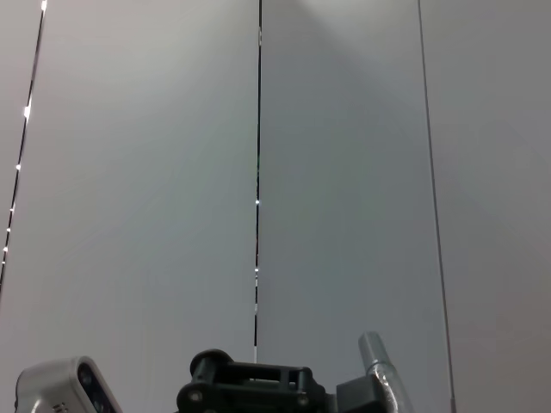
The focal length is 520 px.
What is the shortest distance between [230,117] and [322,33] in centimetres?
23.0

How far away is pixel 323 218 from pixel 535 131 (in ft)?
1.139

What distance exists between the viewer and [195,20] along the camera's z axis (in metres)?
1.001

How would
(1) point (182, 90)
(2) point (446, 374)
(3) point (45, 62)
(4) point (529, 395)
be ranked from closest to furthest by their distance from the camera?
(4) point (529, 395), (2) point (446, 374), (3) point (45, 62), (1) point (182, 90)

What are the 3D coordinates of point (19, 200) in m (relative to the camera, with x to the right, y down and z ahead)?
(-0.377, -0.010, 0.759)

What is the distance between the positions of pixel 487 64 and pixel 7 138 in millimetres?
663

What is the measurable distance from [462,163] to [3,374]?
65.0 centimetres

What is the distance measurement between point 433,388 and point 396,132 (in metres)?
0.334

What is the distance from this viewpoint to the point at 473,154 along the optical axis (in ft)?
2.007

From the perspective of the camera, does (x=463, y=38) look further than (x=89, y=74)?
No

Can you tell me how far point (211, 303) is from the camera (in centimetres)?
88.2

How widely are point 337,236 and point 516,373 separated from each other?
0.322 meters

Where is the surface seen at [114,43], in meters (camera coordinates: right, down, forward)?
(-0.284, -0.281, 0.899)

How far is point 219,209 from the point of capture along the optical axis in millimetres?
934

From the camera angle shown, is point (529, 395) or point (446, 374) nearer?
point (529, 395)

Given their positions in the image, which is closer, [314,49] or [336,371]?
[336,371]

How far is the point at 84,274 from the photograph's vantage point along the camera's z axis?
0.782 metres

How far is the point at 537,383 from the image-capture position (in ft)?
1.664

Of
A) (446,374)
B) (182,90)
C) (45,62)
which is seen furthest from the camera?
(182,90)

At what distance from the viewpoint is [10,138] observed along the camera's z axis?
30.40 inches

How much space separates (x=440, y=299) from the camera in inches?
24.18

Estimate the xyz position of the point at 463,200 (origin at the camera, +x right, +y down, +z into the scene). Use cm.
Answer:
(21.3, -0.9, 61.1)

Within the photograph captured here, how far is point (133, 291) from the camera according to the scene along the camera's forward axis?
32.09 inches
